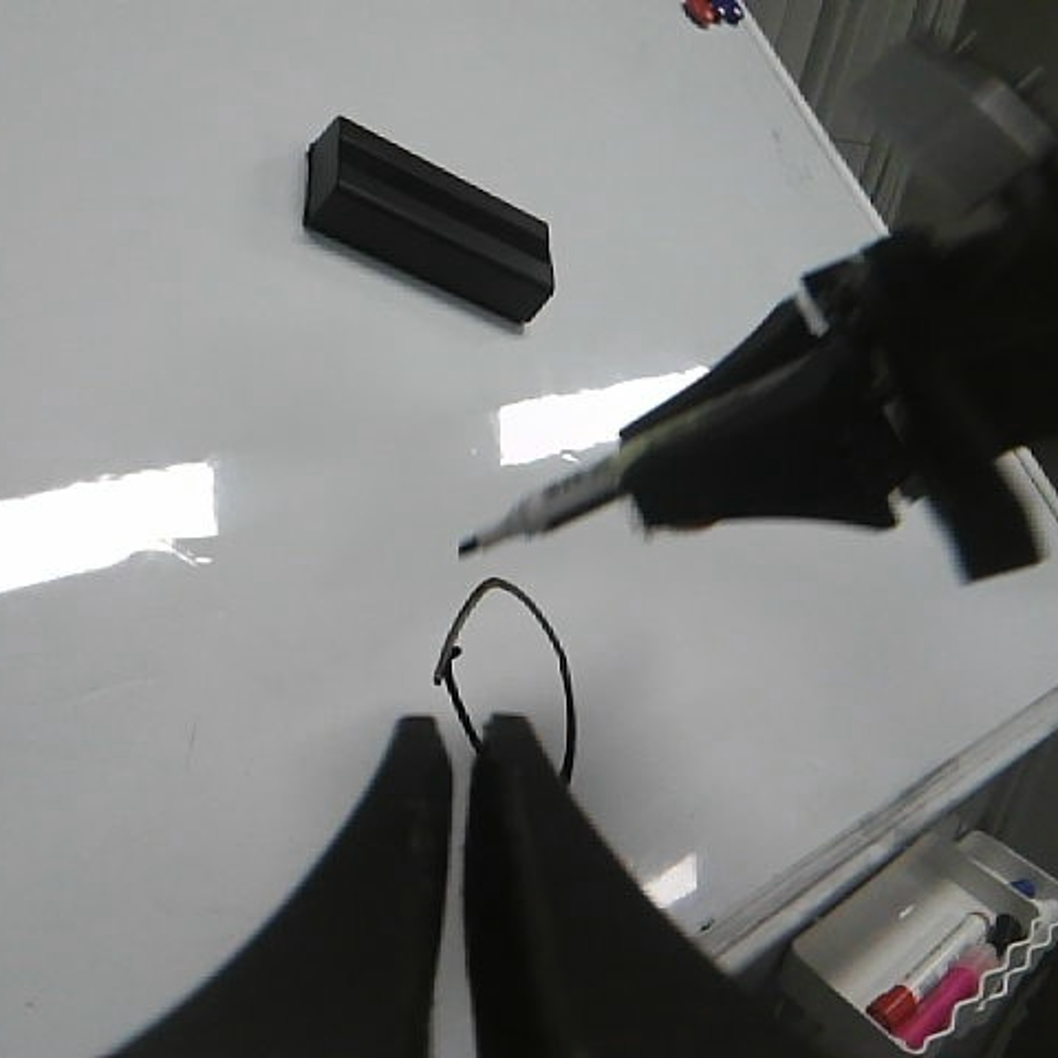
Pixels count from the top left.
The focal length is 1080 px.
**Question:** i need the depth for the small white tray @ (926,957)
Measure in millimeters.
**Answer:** 658 mm.

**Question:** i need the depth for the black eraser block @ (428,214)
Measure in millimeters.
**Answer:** 482 mm.

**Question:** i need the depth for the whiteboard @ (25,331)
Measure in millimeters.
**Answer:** 361 mm.

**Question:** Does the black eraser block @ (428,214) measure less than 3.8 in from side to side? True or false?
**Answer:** True.

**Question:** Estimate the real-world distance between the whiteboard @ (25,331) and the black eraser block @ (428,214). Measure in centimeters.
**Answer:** 19.0 cm.

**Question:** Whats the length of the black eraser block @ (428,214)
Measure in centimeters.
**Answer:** 12.6 cm.

